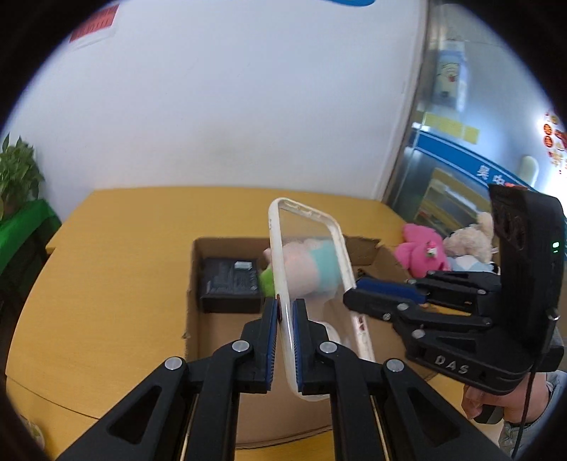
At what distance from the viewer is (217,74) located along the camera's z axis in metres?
0.536

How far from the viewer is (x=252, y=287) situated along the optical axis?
34.8cm

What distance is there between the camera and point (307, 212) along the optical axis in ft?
0.598

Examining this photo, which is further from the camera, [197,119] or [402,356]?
[197,119]

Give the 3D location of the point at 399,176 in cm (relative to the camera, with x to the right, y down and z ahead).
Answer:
(57.7, -34.6, 95.3)

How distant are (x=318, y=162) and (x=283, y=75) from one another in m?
0.387

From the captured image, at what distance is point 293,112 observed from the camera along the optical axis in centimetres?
69.5

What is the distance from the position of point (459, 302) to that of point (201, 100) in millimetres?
814

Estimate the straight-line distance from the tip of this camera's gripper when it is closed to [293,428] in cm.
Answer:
21.7

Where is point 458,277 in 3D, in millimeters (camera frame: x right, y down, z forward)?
(130, 25, 123)

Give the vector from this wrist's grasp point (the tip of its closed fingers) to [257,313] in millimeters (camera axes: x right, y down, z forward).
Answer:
(-47, 81, 224)

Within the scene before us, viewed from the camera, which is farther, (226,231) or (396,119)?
(396,119)

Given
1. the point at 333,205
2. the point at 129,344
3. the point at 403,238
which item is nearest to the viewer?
the point at 129,344

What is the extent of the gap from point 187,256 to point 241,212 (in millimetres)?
253

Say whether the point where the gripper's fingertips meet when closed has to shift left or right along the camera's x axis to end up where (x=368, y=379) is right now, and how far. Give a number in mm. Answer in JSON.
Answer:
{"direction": "right", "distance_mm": 31}

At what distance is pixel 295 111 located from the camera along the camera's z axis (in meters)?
0.693

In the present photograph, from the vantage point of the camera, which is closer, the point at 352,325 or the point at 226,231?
the point at 352,325

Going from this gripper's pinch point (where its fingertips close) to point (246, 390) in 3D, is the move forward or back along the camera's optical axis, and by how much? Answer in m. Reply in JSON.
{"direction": "back", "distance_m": 0.063}

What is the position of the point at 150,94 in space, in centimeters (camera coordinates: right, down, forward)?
(-46.0, -51.3, 49.8)

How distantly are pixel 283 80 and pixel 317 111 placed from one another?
0.178 metres

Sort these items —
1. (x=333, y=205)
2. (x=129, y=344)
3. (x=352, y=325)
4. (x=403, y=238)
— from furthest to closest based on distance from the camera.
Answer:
(x=333, y=205) > (x=403, y=238) > (x=129, y=344) > (x=352, y=325)

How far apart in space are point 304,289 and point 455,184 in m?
0.923

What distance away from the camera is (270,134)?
72.8 centimetres

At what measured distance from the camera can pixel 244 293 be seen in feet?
1.094

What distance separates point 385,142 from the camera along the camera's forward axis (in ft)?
2.812

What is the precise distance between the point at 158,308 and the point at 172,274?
88mm

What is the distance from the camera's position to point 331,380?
0.216 ft
